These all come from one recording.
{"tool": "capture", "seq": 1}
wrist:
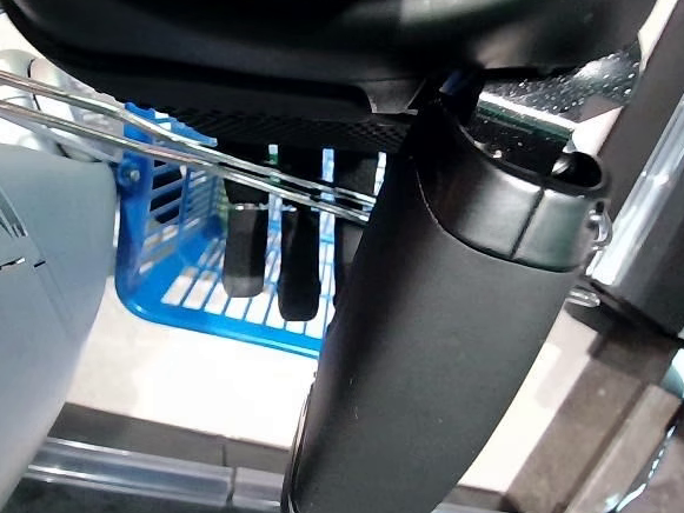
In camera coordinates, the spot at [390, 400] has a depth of 7.2 centimeters.
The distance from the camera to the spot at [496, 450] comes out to 103.5 centimeters.
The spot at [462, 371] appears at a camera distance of 6.9 centimeters.
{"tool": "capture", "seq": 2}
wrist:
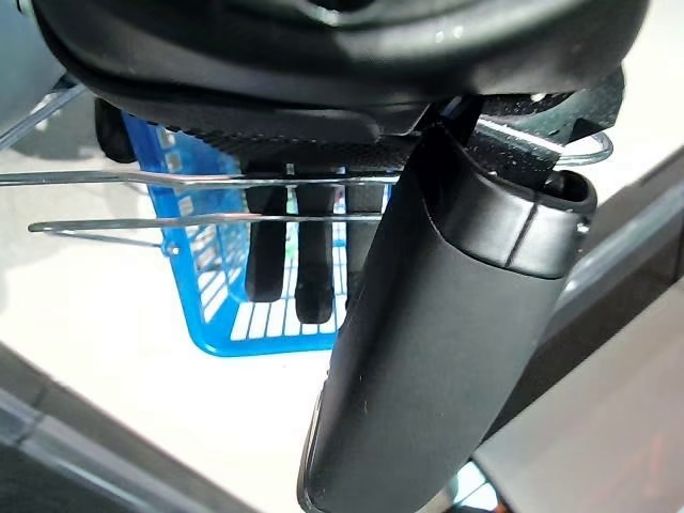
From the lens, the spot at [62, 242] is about 55.0 centimeters away.
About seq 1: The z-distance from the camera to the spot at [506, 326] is 6.6 centimeters.
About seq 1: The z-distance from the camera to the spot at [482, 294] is 6.3 centimeters.
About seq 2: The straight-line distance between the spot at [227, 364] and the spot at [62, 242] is 38.2 centimeters.
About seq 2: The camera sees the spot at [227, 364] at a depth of 75.5 centimeters.
